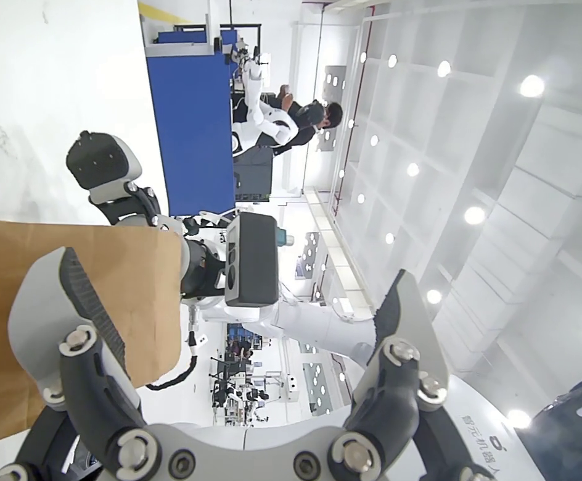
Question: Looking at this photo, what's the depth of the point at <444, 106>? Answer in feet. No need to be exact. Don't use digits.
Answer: eighteen feet

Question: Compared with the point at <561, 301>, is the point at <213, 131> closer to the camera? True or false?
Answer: true

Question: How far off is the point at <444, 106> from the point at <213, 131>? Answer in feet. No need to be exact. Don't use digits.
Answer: eighteen feet

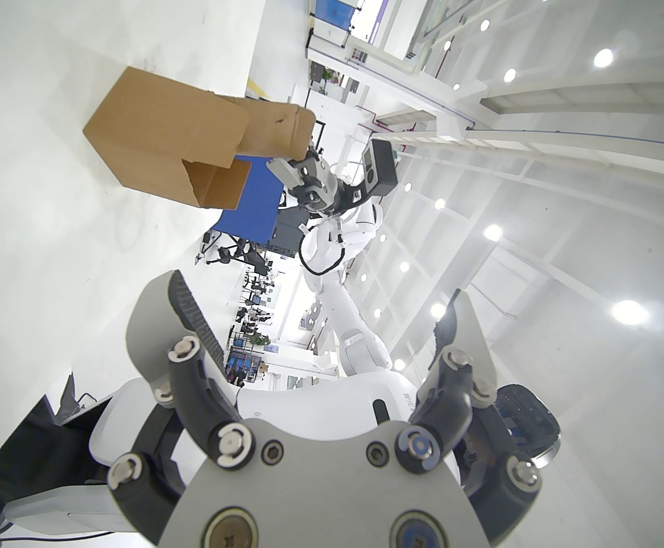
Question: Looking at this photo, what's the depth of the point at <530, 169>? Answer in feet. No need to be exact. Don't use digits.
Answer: fourteen feet

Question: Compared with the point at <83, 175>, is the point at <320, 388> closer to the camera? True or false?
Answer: false

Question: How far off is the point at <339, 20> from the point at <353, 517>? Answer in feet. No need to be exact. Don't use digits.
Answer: twenty-two feet

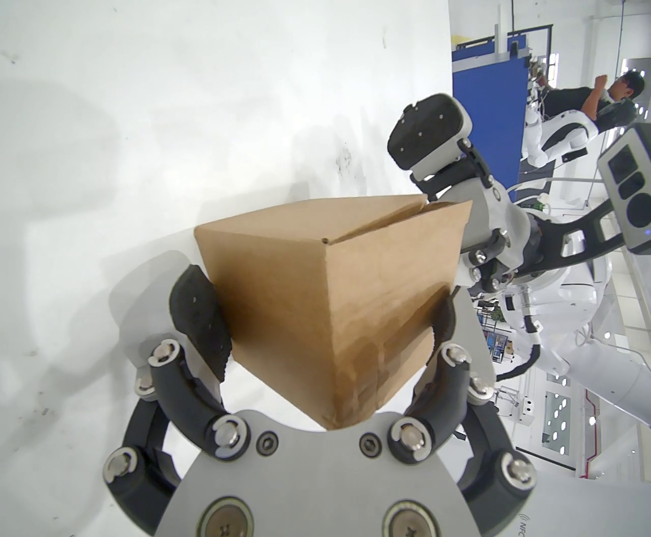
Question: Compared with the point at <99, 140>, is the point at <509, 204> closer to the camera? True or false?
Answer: false

